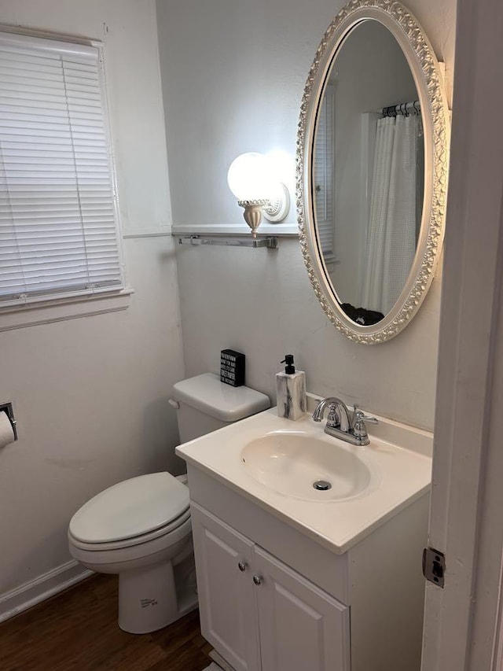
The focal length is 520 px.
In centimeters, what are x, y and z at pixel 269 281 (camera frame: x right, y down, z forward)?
(7, -19, 183)

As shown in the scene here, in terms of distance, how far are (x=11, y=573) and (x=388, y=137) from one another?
6.72 ft

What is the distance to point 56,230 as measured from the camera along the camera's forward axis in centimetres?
191

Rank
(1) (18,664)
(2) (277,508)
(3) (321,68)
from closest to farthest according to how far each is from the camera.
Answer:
(2) (277,508) → (3) (321,68) → (1) (18,664)

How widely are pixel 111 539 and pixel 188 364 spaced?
0.88m

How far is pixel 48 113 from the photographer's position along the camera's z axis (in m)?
1.83

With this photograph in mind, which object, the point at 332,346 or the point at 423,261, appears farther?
the point at 332,346

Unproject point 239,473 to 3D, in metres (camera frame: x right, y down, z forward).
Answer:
(-0.03, 0.37, 1.40)

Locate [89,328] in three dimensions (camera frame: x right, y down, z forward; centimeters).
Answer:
(-65, -3, 207)

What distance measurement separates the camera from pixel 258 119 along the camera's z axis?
172cm

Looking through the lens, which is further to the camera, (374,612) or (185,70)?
(185,70)

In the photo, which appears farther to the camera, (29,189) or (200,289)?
(200,289)

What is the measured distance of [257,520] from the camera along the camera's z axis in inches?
53.3

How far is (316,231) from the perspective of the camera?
1589 millimetres

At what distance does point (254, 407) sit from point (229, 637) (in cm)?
73

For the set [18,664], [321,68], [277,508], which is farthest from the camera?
[18,664]

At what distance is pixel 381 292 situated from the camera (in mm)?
1451

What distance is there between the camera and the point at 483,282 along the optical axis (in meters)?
0.62

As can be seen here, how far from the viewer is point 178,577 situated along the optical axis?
2008 mm

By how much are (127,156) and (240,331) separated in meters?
0.83

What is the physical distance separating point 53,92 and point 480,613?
1.95m

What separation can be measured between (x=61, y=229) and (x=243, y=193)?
72 cm

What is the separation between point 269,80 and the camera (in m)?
1.65
